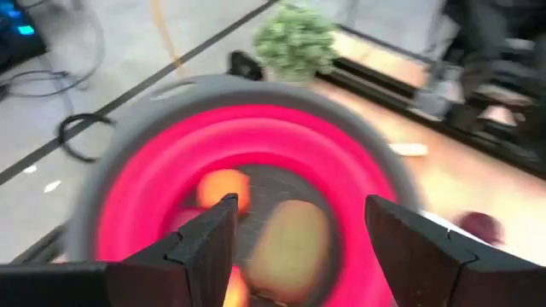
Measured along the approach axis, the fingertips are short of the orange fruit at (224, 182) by 0.10 metres.
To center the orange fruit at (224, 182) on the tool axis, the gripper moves 0.05 metres to the left and 0.04 metres down.
